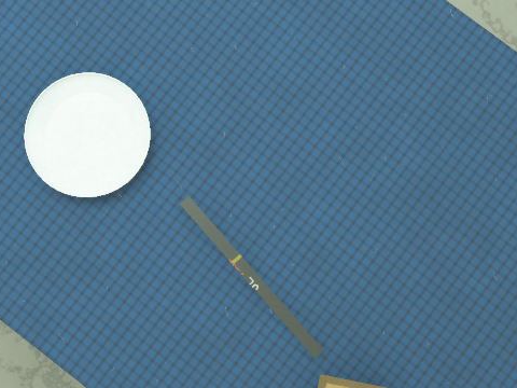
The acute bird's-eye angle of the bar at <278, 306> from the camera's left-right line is 49 degrees.
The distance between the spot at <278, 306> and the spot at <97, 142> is 32.3 cm.
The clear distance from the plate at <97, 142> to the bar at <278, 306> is 7.0 cm.
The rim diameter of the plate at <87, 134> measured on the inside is 16.3 cm.
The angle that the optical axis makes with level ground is 85 degrees.
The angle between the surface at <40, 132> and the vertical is 68 degrees.
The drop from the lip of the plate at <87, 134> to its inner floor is 1.4 cm.
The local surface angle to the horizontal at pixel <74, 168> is 0 degrees.
